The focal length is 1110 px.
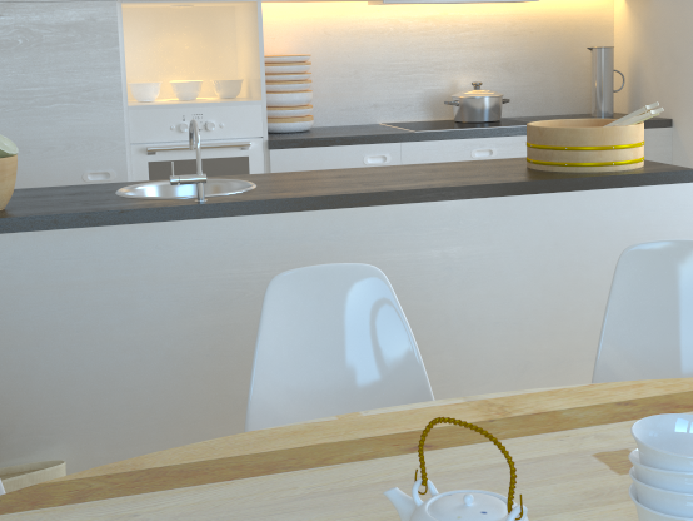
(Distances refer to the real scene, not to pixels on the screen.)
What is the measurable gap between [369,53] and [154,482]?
403 centimetres

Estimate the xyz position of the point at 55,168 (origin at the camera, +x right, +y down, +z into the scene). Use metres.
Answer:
(-1.18, -0.38, 4.59)

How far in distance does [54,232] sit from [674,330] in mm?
1555

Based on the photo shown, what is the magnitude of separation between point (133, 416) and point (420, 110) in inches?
117

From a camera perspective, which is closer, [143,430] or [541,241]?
[143,430]

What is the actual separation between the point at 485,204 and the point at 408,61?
8.16 ft

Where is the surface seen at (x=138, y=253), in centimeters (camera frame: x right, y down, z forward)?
(-54, -2, 294)

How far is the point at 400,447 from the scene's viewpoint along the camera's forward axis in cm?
177

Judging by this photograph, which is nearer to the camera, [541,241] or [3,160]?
[3,160]

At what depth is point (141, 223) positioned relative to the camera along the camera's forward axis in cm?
293

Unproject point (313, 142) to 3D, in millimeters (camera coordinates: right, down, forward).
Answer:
(-144, -519, 4853)

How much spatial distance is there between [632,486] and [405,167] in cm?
235

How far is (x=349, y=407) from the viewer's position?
236 centimetres

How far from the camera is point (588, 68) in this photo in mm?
5784

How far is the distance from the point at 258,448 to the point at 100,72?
3090 mm

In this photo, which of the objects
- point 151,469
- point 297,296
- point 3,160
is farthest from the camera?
point 3,160

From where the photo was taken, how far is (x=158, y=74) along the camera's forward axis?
5196 millimetres

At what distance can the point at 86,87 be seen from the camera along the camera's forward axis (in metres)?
4.56

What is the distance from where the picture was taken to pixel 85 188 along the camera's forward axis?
132 inches

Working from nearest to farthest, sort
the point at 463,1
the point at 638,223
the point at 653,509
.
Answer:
1. the point at 653,509
2. the point at 638,223
3. the point at 463,1

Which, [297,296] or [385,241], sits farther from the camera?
[385,241]

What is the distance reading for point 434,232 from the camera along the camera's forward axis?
10.3ft

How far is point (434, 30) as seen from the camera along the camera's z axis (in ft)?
18.1
